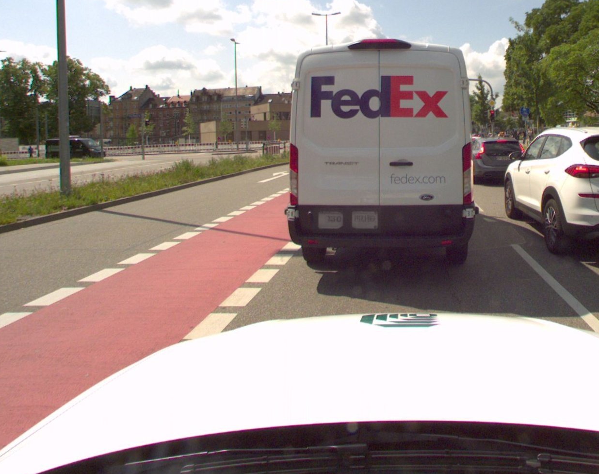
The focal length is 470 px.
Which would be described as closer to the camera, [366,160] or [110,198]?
[366,160]

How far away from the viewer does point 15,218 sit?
31.1ft

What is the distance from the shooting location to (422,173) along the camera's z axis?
4890 millimetres

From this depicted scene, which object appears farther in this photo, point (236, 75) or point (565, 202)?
point (236, 75)

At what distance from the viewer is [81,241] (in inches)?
315

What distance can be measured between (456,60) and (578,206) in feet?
7.49

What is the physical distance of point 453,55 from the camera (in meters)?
4.54

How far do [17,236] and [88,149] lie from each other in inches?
1727

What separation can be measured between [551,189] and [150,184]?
11.0m

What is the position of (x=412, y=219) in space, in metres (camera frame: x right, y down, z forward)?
(1.16, -0.16, 4.75)

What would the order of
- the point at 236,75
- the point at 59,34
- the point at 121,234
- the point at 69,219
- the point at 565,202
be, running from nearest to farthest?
1. the point at 565,202
2. the point at 121,234
3. the point at 69,219
4. the point at 59,34
5. the point at 236,75

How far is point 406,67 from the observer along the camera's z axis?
4560 millimetres

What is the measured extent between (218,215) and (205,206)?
1.31 m

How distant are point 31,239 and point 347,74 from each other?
6034mm

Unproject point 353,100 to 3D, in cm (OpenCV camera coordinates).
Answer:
(56, -138, 473)

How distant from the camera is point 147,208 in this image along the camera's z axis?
11343 millimetres

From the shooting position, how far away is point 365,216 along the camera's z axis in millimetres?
4902

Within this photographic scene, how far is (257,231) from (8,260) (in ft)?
10.4

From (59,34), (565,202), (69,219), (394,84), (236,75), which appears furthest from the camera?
(236,75)

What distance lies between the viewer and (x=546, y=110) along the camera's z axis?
3026 cm

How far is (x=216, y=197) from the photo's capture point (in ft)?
41.3

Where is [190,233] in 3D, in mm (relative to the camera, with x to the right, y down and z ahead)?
(-1668, -112, 8243)

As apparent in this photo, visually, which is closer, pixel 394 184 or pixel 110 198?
pixel 394 184
